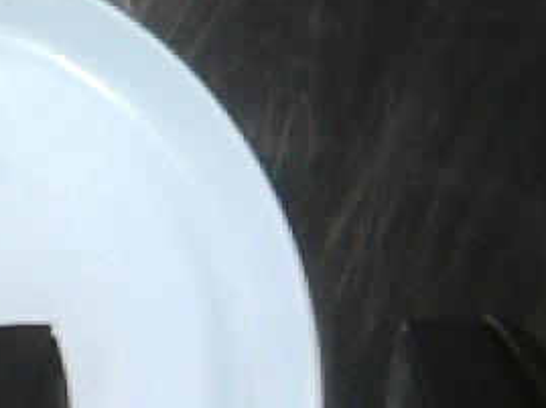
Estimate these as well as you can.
Operator: What distance is pixel (398, 264) from the camera at?
A: 0.338 m
B: 0.149 m
C: 0.510 m
D: 0.225 m
Robot: D: 0.225 m
Operator: What distance is pixel (374, 210) from the camera at?
A: 0.328 m
B: 0.227 m
Robot: B: 0.227 m
Operator: What distance is pixel (404, 398) from the camera at?
A: 0.259 m
B: 0.107 m
C: 0.166 m
D: 0.404 m
Robot: B: 0.107 m
Operator: What distance is pixel (532, 256) from the camera at?
A: 0.110 m
B: 0.462 m
C: 0.226 m
Robot: C: 0.226 m
Operator: What distance is pixel (502, 157) from the camera at?
A: 0.116 m
B: 0.059 m
C: 0.030 m
D: 0.230 m
Robot: D: 0.230 m
